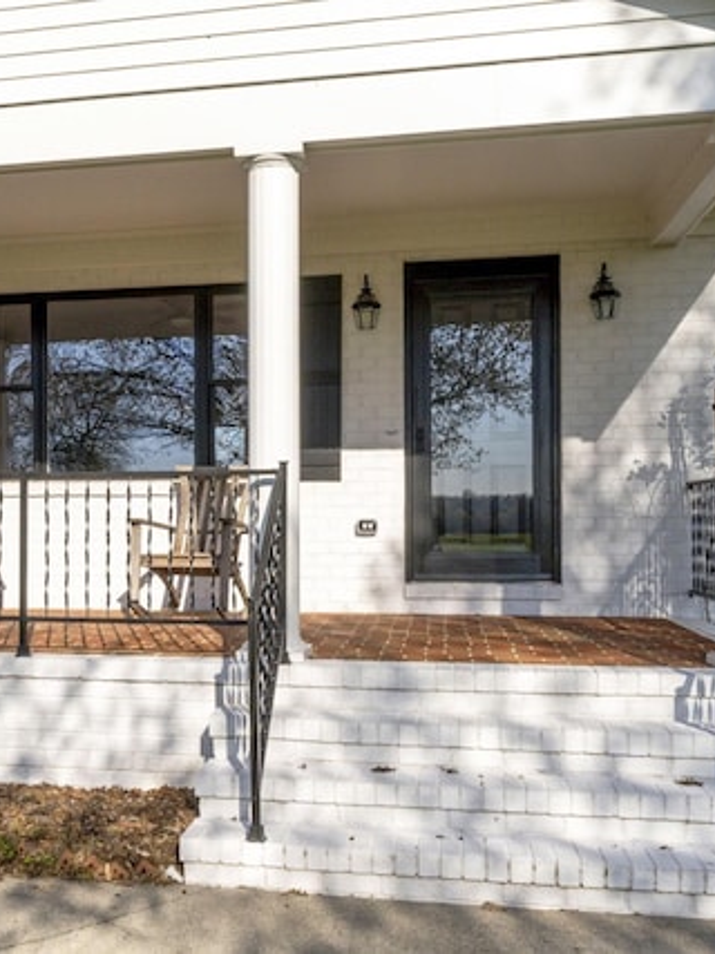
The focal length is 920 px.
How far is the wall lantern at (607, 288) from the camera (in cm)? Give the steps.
Opposite edges: (608, 265), (593, 315)
True size ≈ 31.4 cm
Size in the image = √((608 − 593)² + (315 − 265)²) = 52 px
Distance from the camera = focal length × true size ÷ size in the image = 920 × 31.4 ÷ 52 = 555.5 cm
